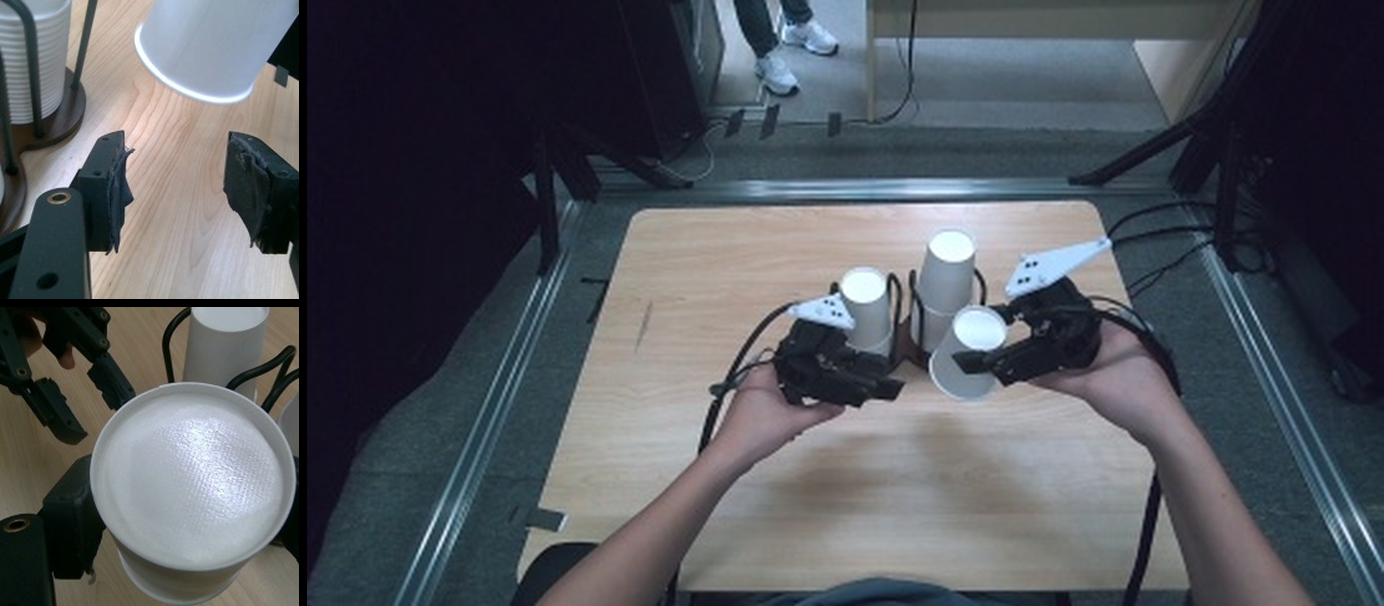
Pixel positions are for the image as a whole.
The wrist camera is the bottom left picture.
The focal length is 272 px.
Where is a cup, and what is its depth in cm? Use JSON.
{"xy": [194, 488], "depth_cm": 7.5}
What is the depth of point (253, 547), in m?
0.07
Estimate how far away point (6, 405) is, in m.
0.36
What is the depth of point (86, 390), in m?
0.36
